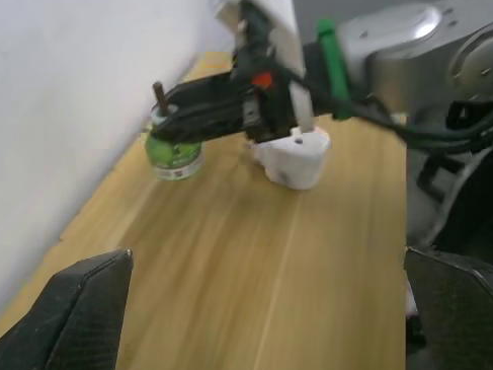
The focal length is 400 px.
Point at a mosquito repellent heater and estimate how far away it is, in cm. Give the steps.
Location: (294, 159)
Edges: (265, 172), (330, 147)
Size in pixels = sqrt((330 - 265)**2 + (172 - 147)**2) = 70 px
True size ~ 6.6 cm
Depth = focal length * true size / size in pixels = 400 * 6.6 / 70 = 37.7 cm
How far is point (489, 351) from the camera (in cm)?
6.9
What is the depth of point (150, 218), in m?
0.356
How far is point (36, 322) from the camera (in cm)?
6.6
